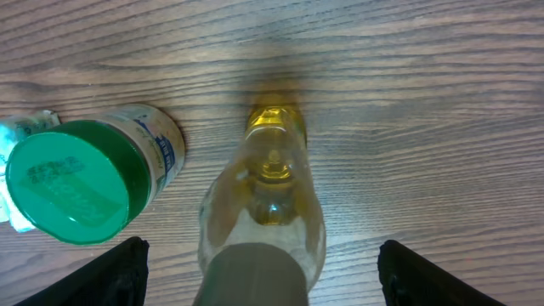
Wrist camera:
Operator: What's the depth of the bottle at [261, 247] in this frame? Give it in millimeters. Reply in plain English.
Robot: The distance from the camera to the bottle at [261, 247] comes out to 73 millimeters.
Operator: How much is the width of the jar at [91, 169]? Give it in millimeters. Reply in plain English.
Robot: In reality, the jar at [91, 169] is 63 millimeters wide.
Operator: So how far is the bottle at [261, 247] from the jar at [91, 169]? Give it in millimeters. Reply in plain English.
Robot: distance from the bottle at [261, 247] to the jar at [91, 169] is roughly 111 millimeters
